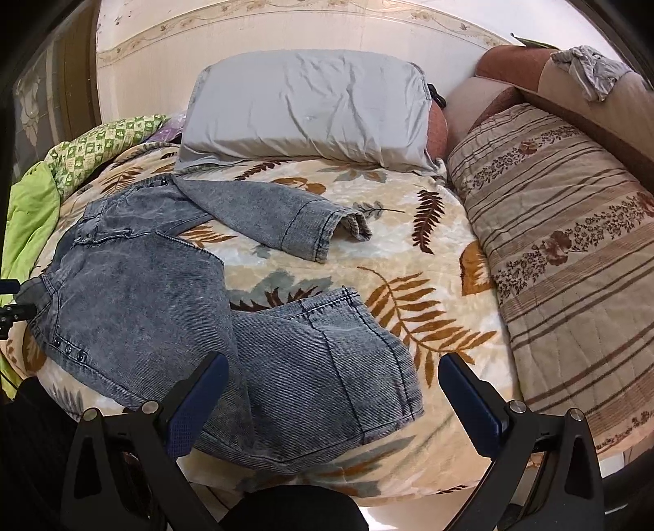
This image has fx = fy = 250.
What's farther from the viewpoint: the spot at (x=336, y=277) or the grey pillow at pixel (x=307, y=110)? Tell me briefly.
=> The grey pillow at pixel (x=307, y=110) is deeper.
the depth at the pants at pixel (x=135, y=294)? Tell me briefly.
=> Approximately 0.234 m.
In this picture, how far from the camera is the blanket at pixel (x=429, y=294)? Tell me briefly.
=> Roughly 0.294 m.
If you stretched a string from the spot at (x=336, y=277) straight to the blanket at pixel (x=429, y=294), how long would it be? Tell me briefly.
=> Around 0.119 m, point to point.
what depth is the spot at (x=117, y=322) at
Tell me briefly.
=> The camera is 0.200 m from the spot at (x=117, y=322).
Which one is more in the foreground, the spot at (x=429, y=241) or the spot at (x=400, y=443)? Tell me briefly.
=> The nearer one is the spot at (x=400, y=443).
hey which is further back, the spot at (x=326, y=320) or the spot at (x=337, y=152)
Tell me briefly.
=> The spot at (x=337, y=152) is more distant.
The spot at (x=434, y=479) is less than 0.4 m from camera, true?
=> Yep
